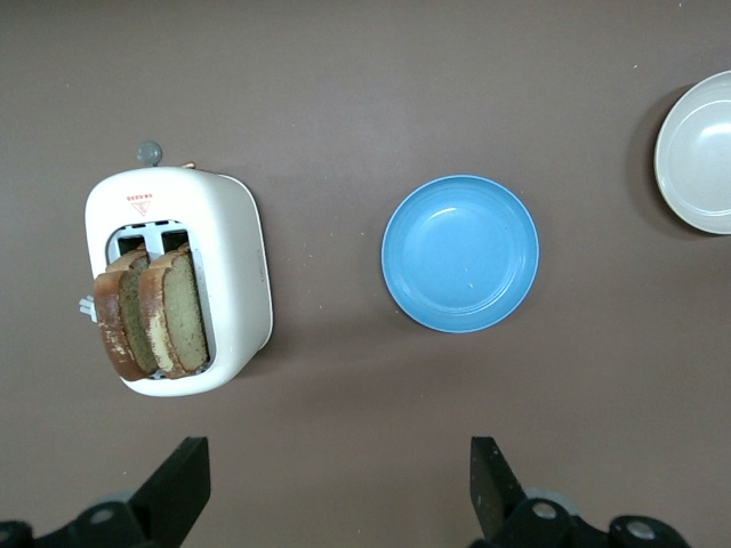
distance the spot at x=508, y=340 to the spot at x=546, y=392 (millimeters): 92
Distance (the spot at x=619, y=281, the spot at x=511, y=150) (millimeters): 227
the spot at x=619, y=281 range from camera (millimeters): 583
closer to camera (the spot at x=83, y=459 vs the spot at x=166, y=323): spot at x=166, y=323
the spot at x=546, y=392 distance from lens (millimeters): 604
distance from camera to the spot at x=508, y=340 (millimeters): 593
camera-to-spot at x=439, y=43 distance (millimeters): 540
